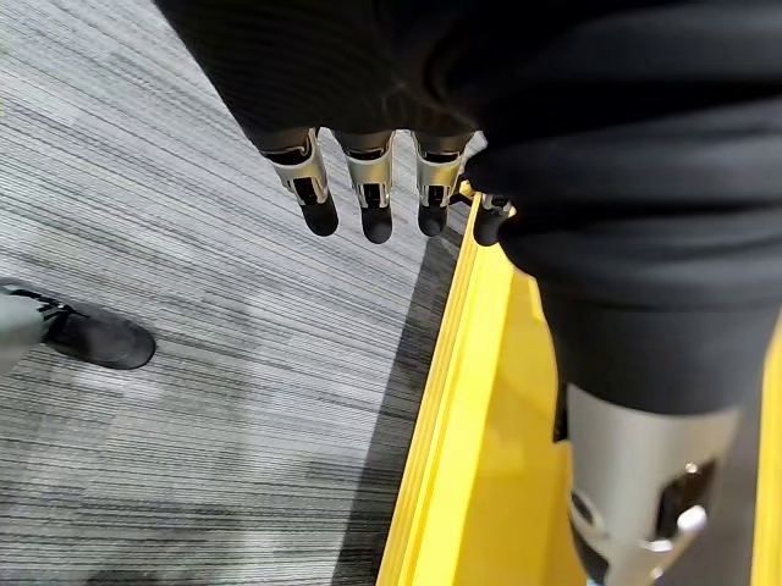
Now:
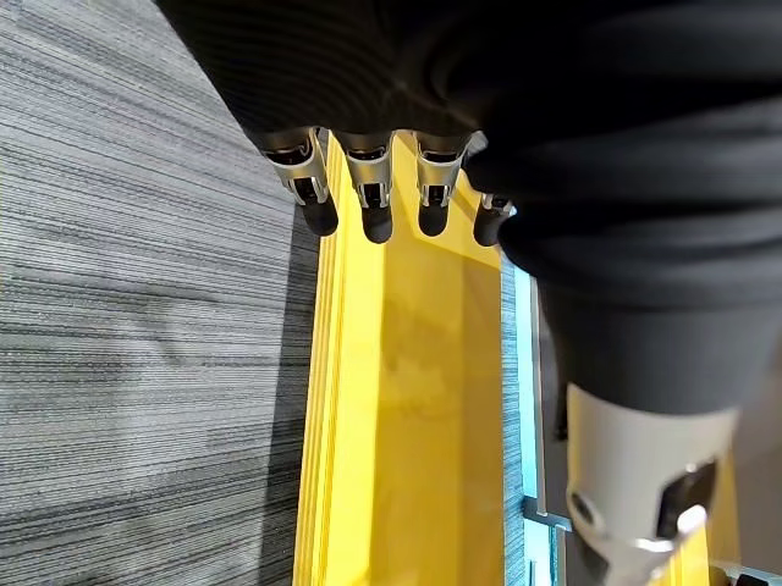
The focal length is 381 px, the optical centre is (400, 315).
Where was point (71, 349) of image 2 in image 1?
[227, 366]
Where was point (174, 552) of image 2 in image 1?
[258, 573]
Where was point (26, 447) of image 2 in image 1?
[173, 445]
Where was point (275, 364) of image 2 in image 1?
[376, 411]
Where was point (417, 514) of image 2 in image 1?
out of view
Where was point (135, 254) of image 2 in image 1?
[289, 293]
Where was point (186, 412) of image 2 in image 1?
[296, 440]
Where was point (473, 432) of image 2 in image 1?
[562, 534]
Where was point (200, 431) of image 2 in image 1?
[304, 461]
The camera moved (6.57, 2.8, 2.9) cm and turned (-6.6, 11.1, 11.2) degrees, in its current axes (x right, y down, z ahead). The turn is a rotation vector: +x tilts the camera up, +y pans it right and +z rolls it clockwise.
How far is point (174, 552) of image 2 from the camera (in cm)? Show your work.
Match in image 1: (258, 573)
Lens distortion: small
With the camera's turn undone = (258, 573) rotated by (6.6, -11.1, -11.2) degrees = (233, 560)
Parallax in x = 233 - 174 = 59 px
Pixels from centre = 233 - 400 = -167 px
Depth = (focal length · move right - pixels from centre · move ahead) / parallax = (381 · 6.57 - (-167) · 2.9) / 59 = (2503.17 - (-484.3)) / 59 = 2987.47 / 59 = 50.6 cm
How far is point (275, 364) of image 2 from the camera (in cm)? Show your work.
Match in image 1: (376, 411)
Lens distortion: small
With the camera's turn undone = (376, 411) rotated by (6.6, -11.1, -11.2) degrees = (317, 378)
Parallax in x = 317 - 275 = 42 px
Pixels from centre = 317 - 400 = -83 px
Depth = (focal length · move right - pixels from centre · move ahead) / parallax = (381 · 6.57 - (-83) · 2.9) / 42 = (2503.17 - (-240.7)) / 42 = 2743.87 / 42 = 65.3 cm
